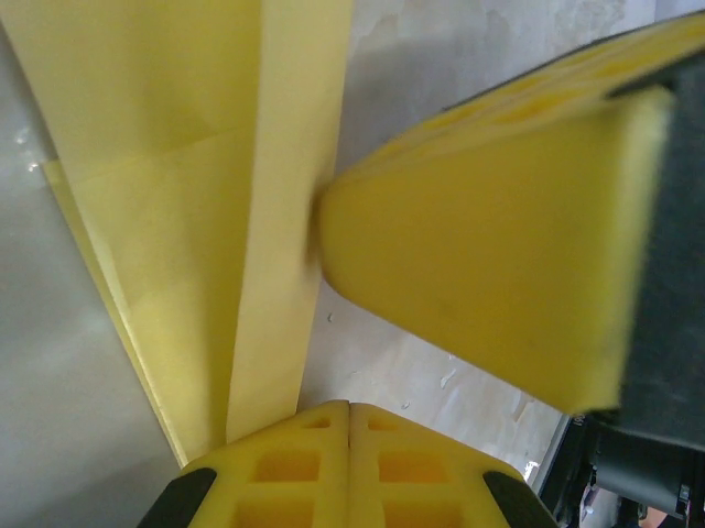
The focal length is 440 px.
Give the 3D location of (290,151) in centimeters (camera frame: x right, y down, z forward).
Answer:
(-0.9, -1.9, 7.0)

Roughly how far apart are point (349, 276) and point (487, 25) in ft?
0.384

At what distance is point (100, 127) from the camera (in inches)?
2.12

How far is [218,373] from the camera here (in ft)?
0.231

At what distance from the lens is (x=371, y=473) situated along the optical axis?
64mm

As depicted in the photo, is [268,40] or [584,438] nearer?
[268,40]

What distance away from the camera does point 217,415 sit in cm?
7.2

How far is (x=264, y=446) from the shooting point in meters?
0.072

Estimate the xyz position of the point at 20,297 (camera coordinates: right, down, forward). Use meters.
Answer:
(-0.039, 0.004, 0.051)

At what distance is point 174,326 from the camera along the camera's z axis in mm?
65

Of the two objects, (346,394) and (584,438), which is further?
(584,438)

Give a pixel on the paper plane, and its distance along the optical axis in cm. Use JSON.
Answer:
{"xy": [165, 220], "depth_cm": 6.1}

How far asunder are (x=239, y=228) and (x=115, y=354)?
25mm

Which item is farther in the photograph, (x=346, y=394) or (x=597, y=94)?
(x=346, y=394)

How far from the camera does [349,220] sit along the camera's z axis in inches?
2.23

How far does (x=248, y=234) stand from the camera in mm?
68

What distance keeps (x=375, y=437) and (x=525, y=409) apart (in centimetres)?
17.8
